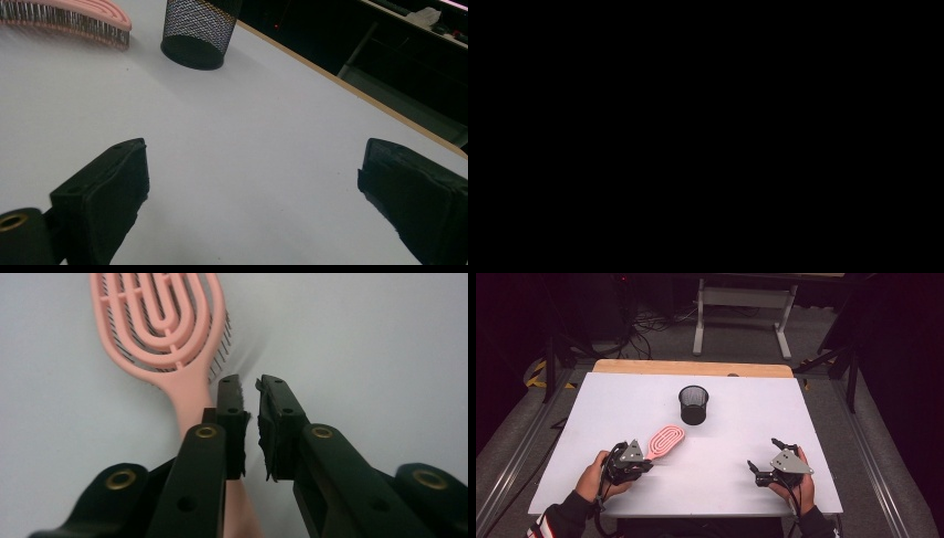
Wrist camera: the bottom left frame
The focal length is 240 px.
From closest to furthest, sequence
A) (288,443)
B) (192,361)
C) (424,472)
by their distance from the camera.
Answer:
(424,472) < (288,443) < (192,361)

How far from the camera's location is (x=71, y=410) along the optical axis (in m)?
0.159

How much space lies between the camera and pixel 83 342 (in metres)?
0.175

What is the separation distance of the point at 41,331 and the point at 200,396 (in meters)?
0.159

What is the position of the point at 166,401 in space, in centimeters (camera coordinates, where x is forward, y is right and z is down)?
(15.4, -4.3, -0.2)

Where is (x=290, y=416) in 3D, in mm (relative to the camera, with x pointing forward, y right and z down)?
(80, 19, 4)

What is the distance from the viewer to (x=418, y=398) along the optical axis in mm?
139

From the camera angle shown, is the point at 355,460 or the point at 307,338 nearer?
the point at 355,460

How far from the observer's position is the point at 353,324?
0.158 meters

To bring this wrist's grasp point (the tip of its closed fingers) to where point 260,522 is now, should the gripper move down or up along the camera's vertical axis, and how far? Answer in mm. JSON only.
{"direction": "down", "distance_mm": 56}

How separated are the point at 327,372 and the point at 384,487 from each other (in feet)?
0.345

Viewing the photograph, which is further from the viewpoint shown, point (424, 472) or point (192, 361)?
point (192, 361)

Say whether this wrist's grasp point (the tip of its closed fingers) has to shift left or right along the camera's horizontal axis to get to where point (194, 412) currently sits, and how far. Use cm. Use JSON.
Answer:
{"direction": "left", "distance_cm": 2.8}

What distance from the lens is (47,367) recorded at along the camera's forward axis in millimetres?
171

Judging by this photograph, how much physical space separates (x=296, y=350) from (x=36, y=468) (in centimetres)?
18.2

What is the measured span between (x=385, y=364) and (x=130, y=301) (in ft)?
0.512

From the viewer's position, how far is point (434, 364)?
0.145 meters

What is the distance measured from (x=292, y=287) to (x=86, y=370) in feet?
0.517

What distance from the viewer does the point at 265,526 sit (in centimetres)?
12.6

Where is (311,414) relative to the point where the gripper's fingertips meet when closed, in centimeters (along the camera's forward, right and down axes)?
(3.0, 3.6, -0.1)

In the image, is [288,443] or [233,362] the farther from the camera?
[233,362]

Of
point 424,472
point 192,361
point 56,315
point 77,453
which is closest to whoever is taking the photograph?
point 424,472

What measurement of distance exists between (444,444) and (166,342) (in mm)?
162

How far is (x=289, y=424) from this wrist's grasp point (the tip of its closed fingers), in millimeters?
33

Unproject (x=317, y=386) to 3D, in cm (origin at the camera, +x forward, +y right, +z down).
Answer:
(14.7, 5.2, -1.2)

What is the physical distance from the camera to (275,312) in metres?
0.167

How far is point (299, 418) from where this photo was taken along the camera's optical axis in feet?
0.265
